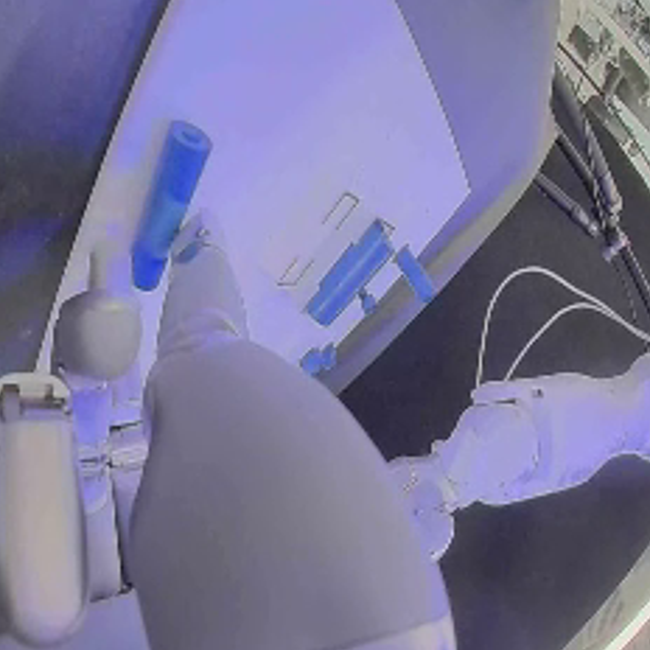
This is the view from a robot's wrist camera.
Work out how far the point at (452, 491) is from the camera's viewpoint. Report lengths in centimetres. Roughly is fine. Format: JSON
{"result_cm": 44}
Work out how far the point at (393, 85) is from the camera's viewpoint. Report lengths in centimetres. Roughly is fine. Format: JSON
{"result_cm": 18}
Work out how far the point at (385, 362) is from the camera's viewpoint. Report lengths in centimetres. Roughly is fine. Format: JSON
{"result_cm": 95}
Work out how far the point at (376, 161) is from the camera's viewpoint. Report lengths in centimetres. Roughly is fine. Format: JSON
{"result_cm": 22}
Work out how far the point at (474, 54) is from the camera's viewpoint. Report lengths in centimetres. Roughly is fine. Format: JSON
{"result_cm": 22}
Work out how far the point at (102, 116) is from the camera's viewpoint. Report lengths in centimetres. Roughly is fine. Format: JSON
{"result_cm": 9}
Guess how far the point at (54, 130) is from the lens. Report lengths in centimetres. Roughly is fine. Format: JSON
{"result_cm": 8}
